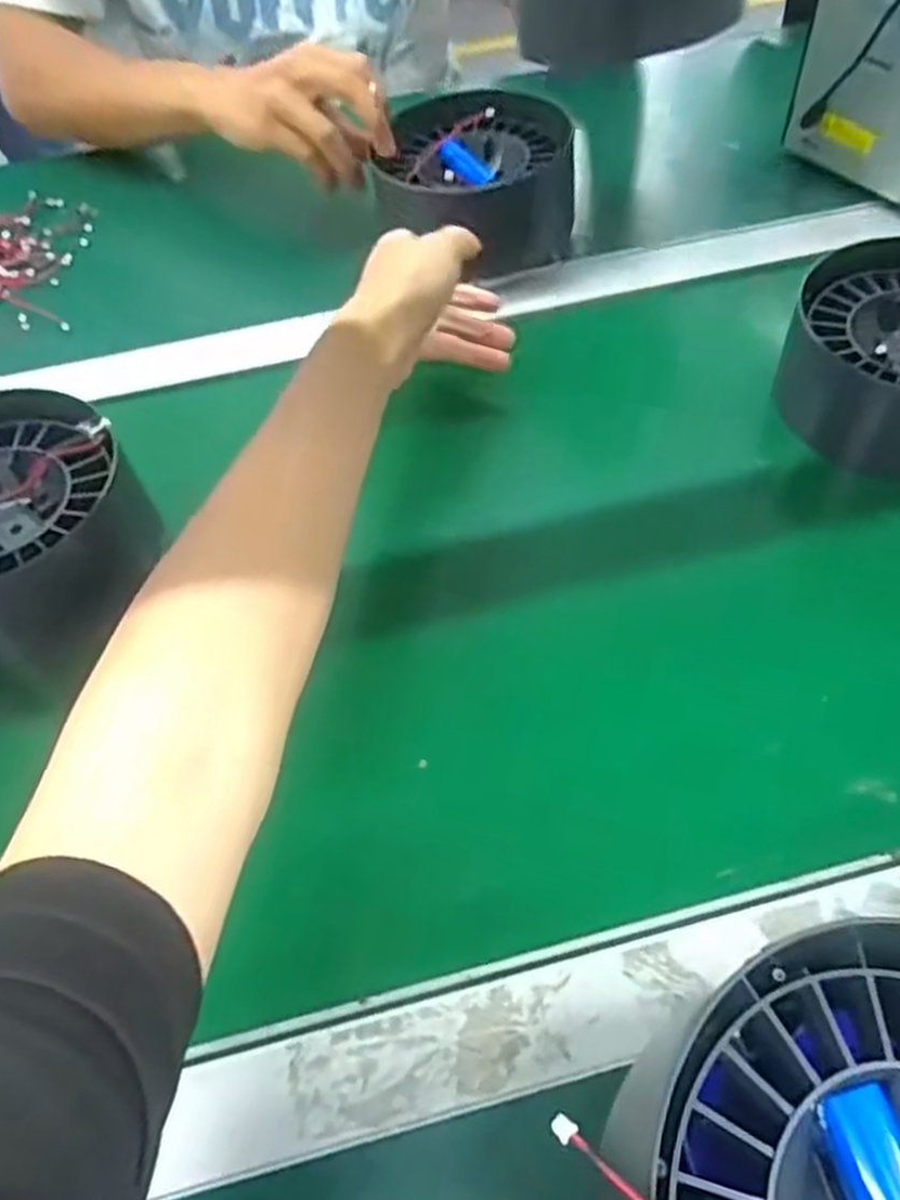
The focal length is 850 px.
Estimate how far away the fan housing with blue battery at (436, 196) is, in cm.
60.9
